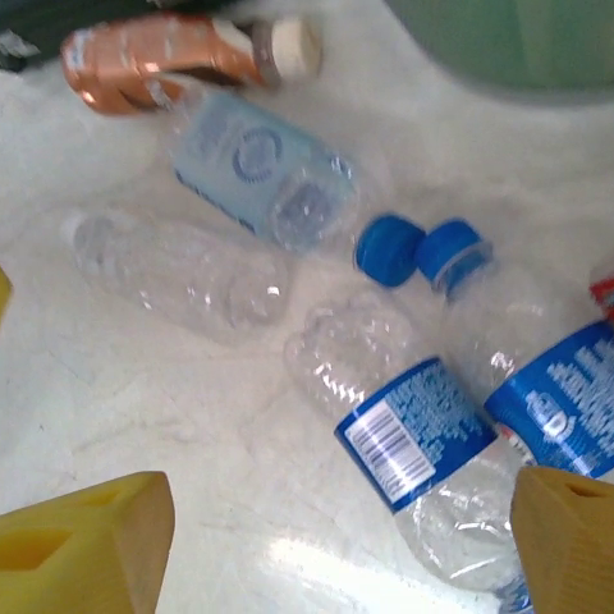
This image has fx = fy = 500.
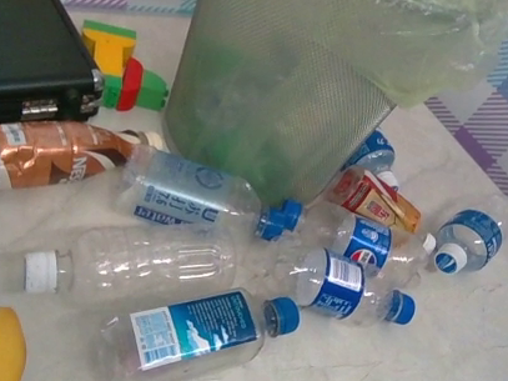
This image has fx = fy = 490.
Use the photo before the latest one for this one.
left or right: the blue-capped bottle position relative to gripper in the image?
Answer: right
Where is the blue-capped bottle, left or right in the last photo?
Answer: left
